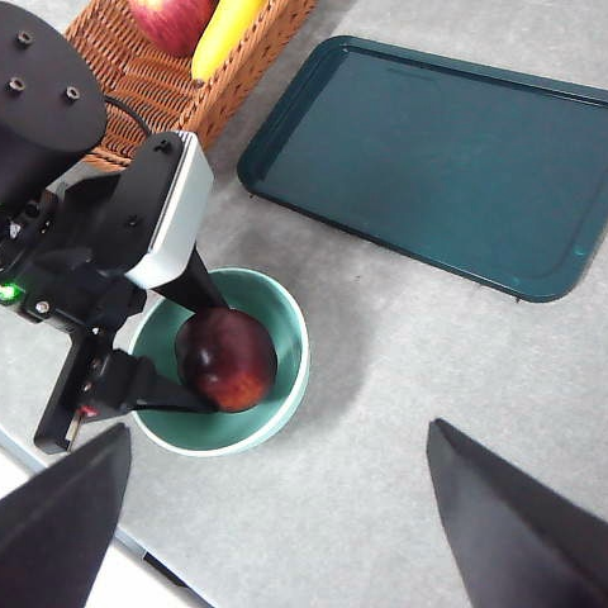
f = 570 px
<question>Gripper-to-dark green tray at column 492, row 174 alignment offset, please.
[A] left: 14.7cm; up: 1.1cm [B] right: 14.7cm; up: 1.1cm</question>
<answer>B</answer>
<question>Does the teal bowl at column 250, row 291 appear on the left or right relative to the tool tip?
[A] right [B] left</question>
<answer>B</answer>
<question>So how far away from us is the dark green tray in this picture?
[A] 39.6cm [B] 85.2cm</question>
<answer>A</answer>
<question>What is the depth value of the teal bowl?
[A] 68.7cm [B] 36.1cm</question>
<answer>B</answer>
